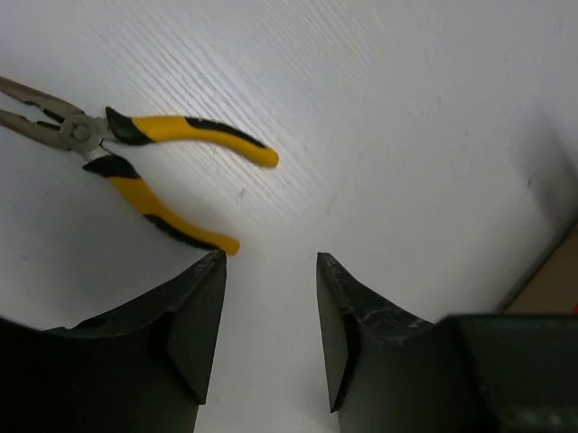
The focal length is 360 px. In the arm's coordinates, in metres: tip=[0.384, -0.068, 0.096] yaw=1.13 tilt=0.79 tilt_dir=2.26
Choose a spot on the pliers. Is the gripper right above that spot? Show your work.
Pliers: pixel (81, 133)
Where the gripper would land: (223, 223)
Gap right in the image ≈ -0.073 m
Gap up in the image ≈ 0.055 m
Image right, in the arm's axes = (cos(yaw), sin(yaw)) = (cos(1.13), sin(1.13)) = (0.427, 0.904)
Image up, in the arm's axes = (-sin(yaw), cos(yaw)) = (-0.904, 0.427)
Move = gap right × image right + gap up × image up = -0.073 × (0.427, 0.904) + 0.055 × (-0.904, 0.427) = (-0.081, -0.043) m
Goal = tip + move = (0.384, -0.068) + (-0.081, -0.043) = (0.303, -0.111) m
Length of the move = √((-0.081)² + (-0.043)²) = 0.092 m
Lined up (within 0.02 m)? 0.092 ≥ 0.02, so no
